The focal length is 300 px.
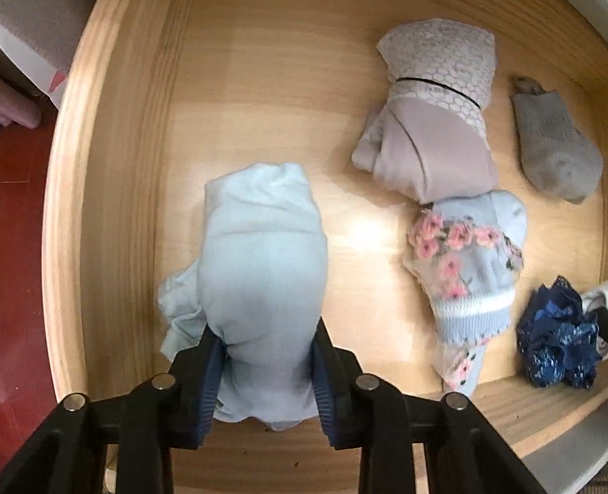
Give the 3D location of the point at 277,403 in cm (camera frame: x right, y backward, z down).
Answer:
(-0.8, -10.3, 5.9)

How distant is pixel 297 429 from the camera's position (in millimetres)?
133

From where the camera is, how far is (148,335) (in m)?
0.136

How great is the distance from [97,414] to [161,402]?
2.1 centimetres

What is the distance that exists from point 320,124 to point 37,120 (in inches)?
22.67

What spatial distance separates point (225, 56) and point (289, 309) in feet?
0.466

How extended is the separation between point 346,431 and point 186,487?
0.071m

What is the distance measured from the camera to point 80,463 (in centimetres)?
4.1

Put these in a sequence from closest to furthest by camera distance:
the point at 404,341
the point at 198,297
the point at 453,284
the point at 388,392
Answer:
the point at 388,392 → the point at 198,297 → the point at 453,284 → the point at 404,341

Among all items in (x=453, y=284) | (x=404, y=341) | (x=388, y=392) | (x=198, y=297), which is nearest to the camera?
(x=388, y=392)

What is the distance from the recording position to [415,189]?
0.130 metres

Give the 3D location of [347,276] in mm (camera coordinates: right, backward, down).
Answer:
(23, -161, 16)

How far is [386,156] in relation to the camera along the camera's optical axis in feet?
0.410

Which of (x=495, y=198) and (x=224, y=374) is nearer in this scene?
(x=224, y=374)

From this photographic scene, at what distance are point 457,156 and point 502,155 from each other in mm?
93

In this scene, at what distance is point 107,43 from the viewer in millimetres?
68

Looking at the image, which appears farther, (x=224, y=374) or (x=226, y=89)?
(x=226, y=89)

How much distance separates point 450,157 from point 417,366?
0.123 metres

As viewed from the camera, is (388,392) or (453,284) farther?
(453,284)

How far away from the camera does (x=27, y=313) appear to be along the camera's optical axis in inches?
16.36

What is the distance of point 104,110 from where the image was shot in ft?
0.246

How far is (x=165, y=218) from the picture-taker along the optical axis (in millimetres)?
144

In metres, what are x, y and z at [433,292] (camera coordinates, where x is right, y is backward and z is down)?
(0.068, -0.148, 0.023)
